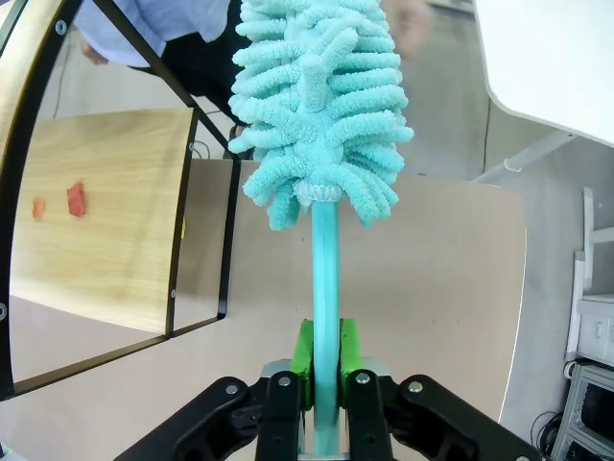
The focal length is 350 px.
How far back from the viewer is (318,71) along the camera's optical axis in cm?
10.2

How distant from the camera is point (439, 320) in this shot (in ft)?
1.340

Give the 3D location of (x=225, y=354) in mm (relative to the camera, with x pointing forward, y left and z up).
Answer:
(422, 103, -148)

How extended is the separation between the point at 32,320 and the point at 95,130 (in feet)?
1.277

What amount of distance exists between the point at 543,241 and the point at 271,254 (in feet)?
4.291

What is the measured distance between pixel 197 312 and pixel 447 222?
1.127 ft

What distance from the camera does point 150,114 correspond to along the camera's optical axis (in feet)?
0.937

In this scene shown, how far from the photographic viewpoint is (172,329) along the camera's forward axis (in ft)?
0.908

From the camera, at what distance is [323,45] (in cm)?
10.3

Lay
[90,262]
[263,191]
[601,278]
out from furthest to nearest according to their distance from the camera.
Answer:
[601,278], [90,262], [263,191]

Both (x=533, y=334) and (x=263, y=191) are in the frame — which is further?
(x=533, y=334)

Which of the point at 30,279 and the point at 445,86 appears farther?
the point at 445,86

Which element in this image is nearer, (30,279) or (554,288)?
(30,279)

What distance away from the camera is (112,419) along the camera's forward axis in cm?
42.5

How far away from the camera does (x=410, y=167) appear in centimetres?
129.1

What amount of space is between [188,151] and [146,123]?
0.055 metres

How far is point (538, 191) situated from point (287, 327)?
4.409 feet

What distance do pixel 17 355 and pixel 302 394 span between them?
25.34 inches

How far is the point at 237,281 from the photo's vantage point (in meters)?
0.428

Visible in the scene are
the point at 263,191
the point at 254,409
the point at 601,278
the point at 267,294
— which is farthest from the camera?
the point at 601,278

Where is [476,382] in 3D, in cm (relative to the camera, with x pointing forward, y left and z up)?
(39.7, -22.9, -19.1)

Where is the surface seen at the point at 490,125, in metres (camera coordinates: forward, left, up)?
(1.279, -0.793, 0.489)

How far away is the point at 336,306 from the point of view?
0.392ft
